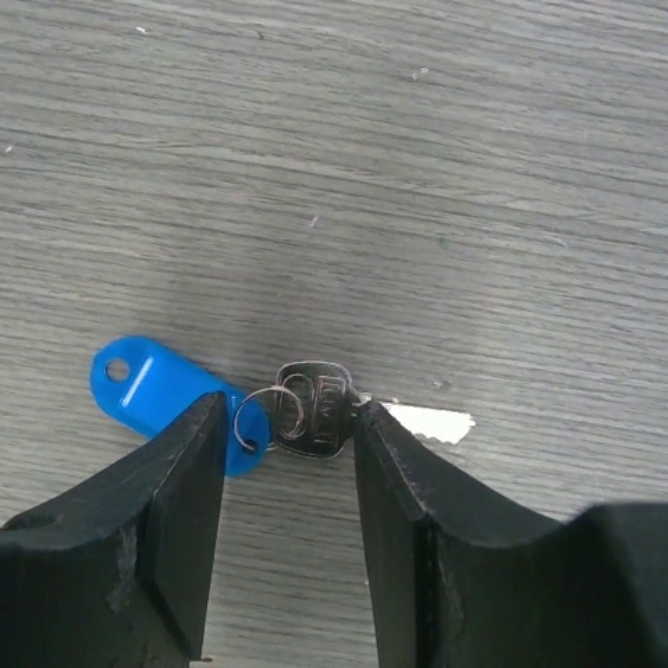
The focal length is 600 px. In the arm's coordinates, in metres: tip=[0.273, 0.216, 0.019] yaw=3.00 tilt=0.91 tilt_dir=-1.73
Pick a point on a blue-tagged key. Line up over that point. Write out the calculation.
Blue-tagged key: at (149, 383)
Going straight down, the gripper lands at: (287, 412)
Gap right in the picture ≈ -0.034 m
Gap up in the picture ≈ 0.008 m
Picture right, in the arm's axes = (cos(yaw), sin(yaw)) = (cos(3.00), sin(3.00)) = (-0.990, 0.141)
Picture up, in the arm's axes = (-sin(yaw), cos(yaw)) = (-0.141, -0.990)
Move = gap right · picture right + gap up · picture up = -0.034 · (-0.990, 0.141) + 0.008 · (-0.141, -0.990) = (0.033, -0.013) m
Target = tip + move = (0.273, 0.216) + (0.033, -0.013) = (0.306, 0.203) m
Length of the move = √(0.033² + (-0.013)²) = 0.035 m
Lined up before the move (within 0.02 m)? 0.035 ≥ 0.02, so no
